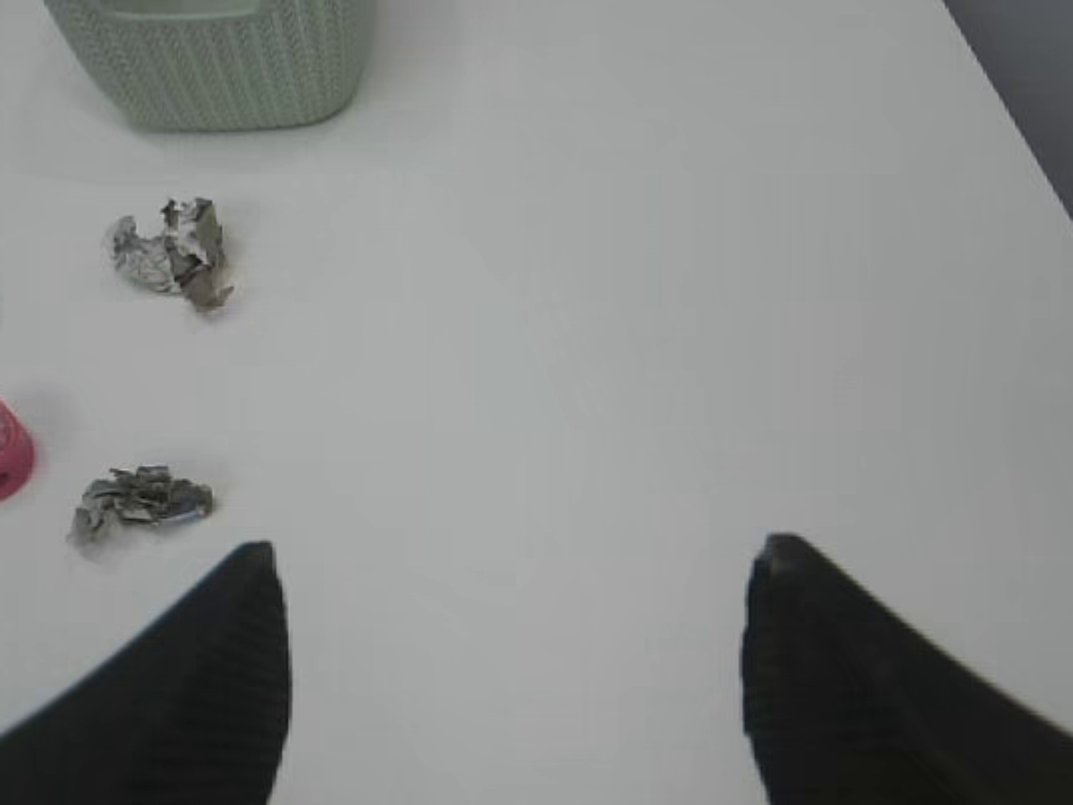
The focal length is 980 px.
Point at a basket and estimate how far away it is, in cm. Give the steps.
Location: (207, 21)
Edge pixels: (57, 25), (371, 25)
Size in the image = 371 - 57 = 314 px
Actual size ≈ 14.4 cm
Distance from the camera = focal length · actual size / size in the image = 980 · 14.4 / 314 = 44.9 cm
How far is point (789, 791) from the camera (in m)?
0.103
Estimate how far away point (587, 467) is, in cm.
38.8
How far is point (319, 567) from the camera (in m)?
0.363
